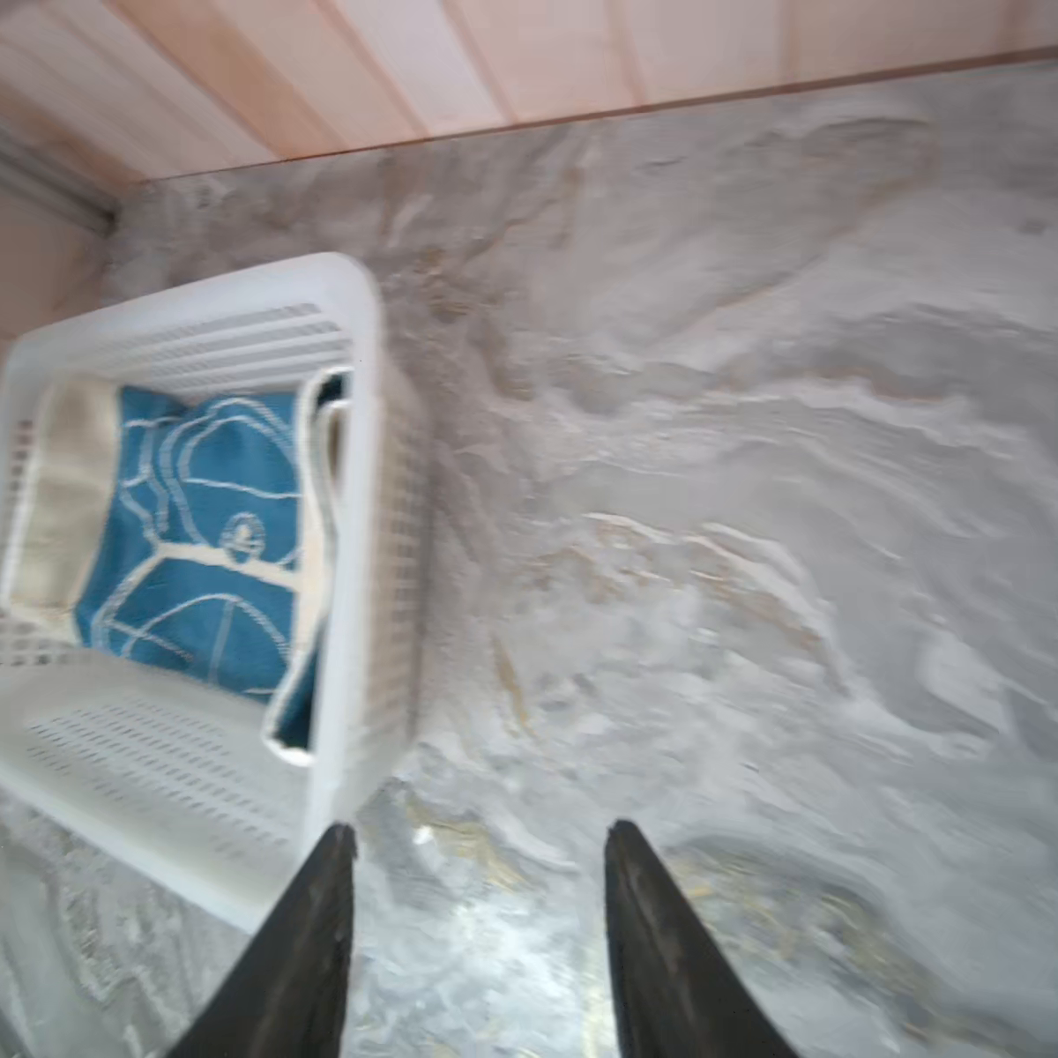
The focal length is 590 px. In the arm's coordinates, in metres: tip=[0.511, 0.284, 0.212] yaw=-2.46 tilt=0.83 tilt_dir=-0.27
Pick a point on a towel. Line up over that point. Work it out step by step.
Towel: at (168, 563)
Where the gripper would land: (709, 714)
Gap right in the image ≈ -0.334 m
Gap up in the image ≈ 0.076 m
Image right, in the arm's axes = (cos(yaw), sin(yaw)) = (cos(-2.46), sin(-2.46)) = (-0.777, -0.630)
Image up, in the arm's axes = (-sin(yaw), cos(yaw)) = (0.630, -0.777)
Move = gap right × image right + gap up × image up = -0.334 × (-0.777, -0.630) + 0.076 × (0.630, -0.777) = (0.307, 0.151) m
Goal = tip + move = (0.511, 0.284) + (0.307, 0.151) = (0.818, 0.435) m
Length of the move = √(0.307² + 0.151²) = 0.342 m
Lined up before moving (within 0.02 m)? 0.342 ≥ 0.02, so no
